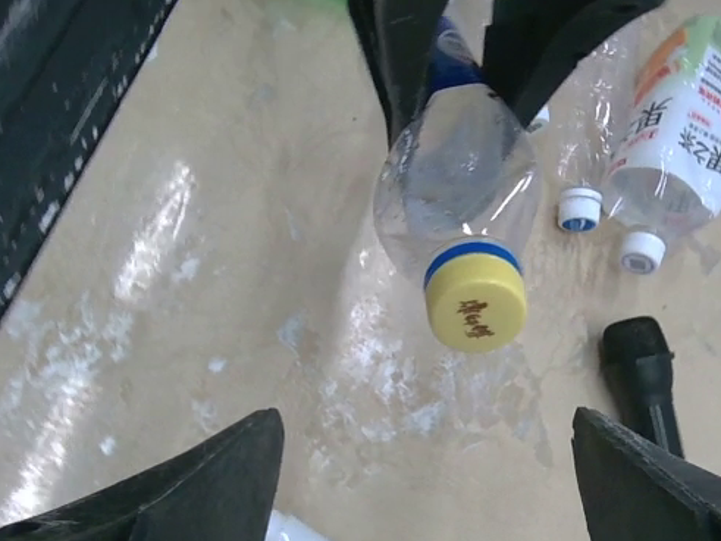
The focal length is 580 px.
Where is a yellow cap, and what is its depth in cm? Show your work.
Location: (476, 305)
Endpoints: (468, 252), (483, 352)
Size in the image = √((483 - 468)² + (352 - 252)²) = 101 px
True size ≈ 3.1 cm
Distance = focal length × true size / size in the image = 580 × 3.1 / 101 = 17.8 cm
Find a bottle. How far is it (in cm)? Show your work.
Location: (457, 194)
Endpoints: (381, 176), (539, 195)
Size in the image = √((539 - 381)² + (195 - 176)²) = 159 px
True size ≈ 5.5 cm
Distance = focal length × true size / size in the image = 580 × 5.5 / 159 = 20.1 cm
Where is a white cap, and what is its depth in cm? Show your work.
Location: (643, 249)
Endpoints: (635, 273), (648, 232)
Size in the image = √((648 - 635)² + (273 - 232)²) = 43 px
True size ≈ 3.1 cm
Distance = focal length × true size / size in the image = 580 × 3.1 / 43 = 41.8 cm
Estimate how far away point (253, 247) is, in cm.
35.6
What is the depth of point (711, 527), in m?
0.078
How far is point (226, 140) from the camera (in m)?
0.364
